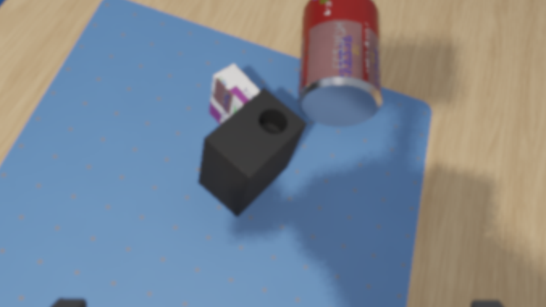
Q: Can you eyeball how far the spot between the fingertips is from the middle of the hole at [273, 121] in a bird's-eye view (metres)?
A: 0.189 meters
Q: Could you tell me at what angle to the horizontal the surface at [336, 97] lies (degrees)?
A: 90°
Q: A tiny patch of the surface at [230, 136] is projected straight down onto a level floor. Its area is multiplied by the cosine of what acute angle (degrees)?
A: 0°
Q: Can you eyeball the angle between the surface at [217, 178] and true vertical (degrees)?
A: 0°
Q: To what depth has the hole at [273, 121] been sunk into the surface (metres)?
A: 0.022 meters
